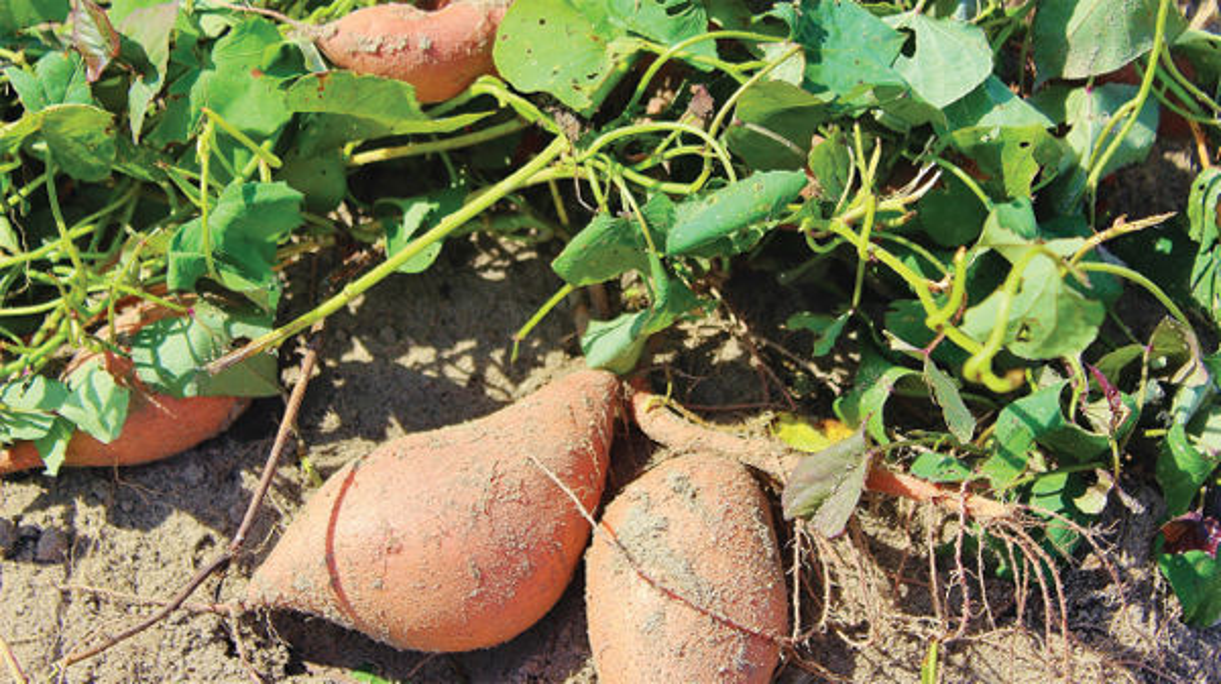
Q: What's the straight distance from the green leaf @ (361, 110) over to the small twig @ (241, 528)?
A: roughly 18.3 centimetres
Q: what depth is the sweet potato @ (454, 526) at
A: The depth is 65.6 centimetres.
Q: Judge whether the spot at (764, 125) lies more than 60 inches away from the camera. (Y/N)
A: N
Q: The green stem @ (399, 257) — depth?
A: 68.4 centimetres.
